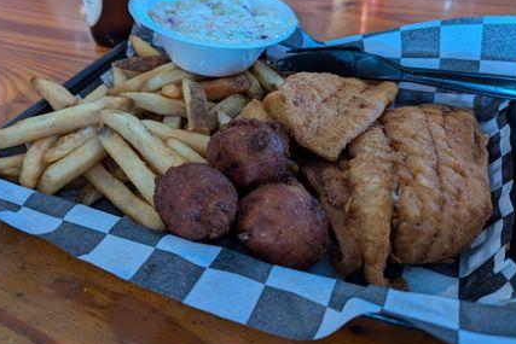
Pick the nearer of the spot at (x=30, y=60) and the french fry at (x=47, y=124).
the french fry at (x=47, y=124)

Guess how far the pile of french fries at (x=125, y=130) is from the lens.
~40.5 cm

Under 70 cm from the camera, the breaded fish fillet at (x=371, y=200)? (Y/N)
Y

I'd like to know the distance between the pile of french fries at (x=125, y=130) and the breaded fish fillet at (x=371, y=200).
~15.2 cm

